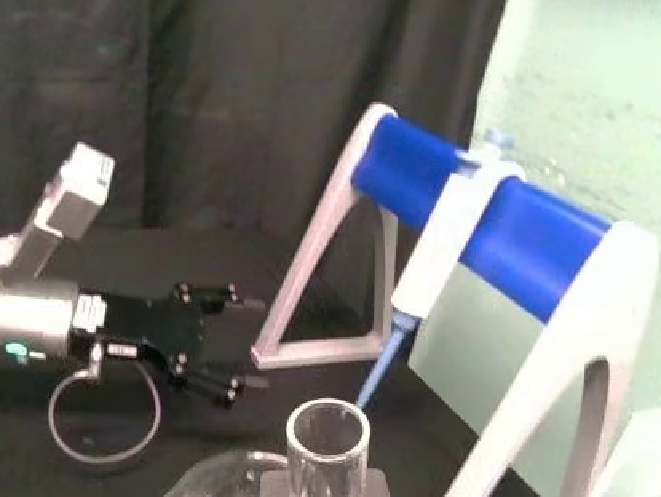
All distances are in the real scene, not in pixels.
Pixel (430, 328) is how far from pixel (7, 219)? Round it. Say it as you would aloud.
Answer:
Sixty-nine centimetres
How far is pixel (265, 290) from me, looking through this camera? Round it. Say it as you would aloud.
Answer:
Eighty centimetres
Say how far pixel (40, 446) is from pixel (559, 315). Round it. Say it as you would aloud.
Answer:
Thirty-nine centimetres
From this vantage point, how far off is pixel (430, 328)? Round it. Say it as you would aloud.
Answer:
One hundred ten centimetres
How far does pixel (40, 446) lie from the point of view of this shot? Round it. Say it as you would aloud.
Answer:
Forty-seven centimetres
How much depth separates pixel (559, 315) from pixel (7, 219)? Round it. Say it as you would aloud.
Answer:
Forty-two centimetres
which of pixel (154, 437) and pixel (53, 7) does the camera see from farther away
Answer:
Pixel (53, 7)
